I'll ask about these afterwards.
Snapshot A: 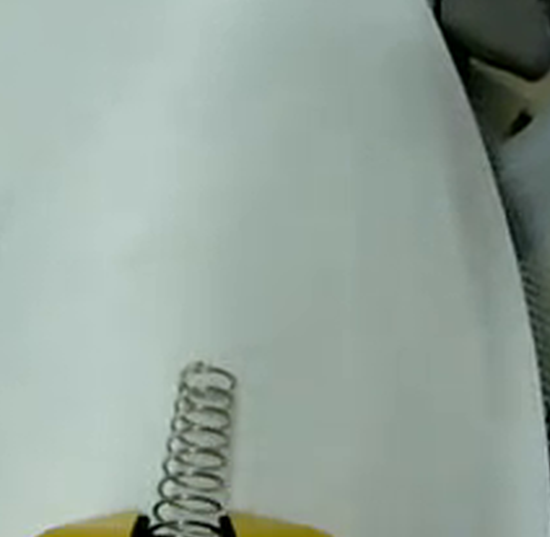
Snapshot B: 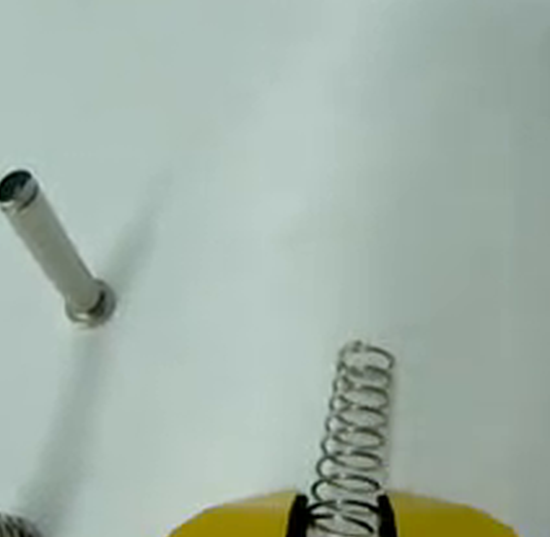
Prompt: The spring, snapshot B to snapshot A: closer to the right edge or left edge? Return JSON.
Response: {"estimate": "left edge"}

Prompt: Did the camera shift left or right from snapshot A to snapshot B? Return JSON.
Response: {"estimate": "left"}

